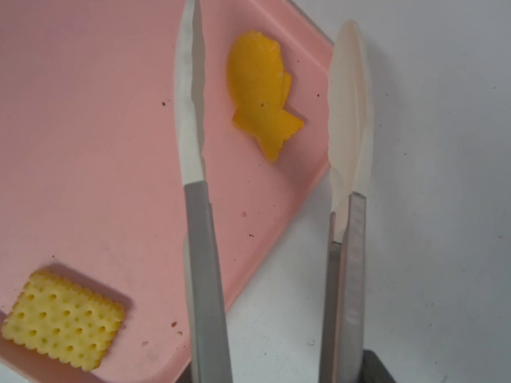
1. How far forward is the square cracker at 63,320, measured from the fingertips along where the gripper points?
approximately 4.1 cm
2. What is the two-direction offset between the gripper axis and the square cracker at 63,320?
left by 10.0 cm and down by 2.4 cm
